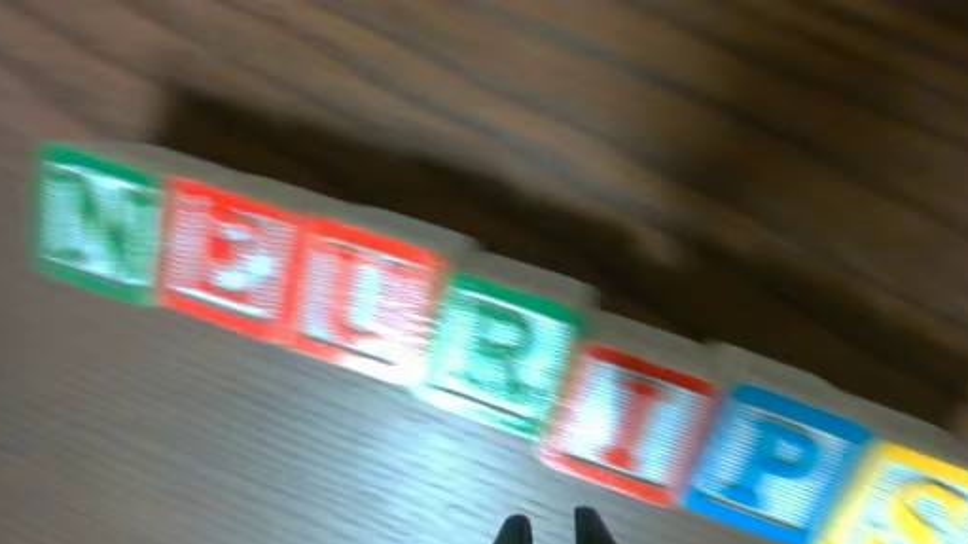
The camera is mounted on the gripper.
1. Would the blue block @ x=781, y=455 need to be nudged right or left to be horizontally centred in the image?
Left.
2. Does the blue block @ x=781, y=455 measure narrower than 4 cm? (Y/N)
Y.
3. how far and which way, in camera directions (left/right, up/down, forward/back), is the blue block @ x=781, y=455 from the green cube @ x=508, y=334? [cm]
5 cm to the right, 2 cm down and 0 cm back.
